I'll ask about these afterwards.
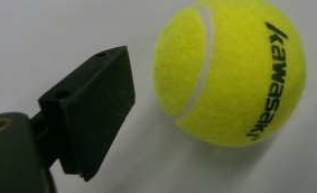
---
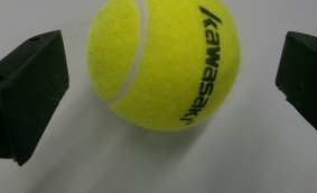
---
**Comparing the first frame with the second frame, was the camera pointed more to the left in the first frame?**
Yes

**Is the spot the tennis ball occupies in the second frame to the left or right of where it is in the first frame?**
Left

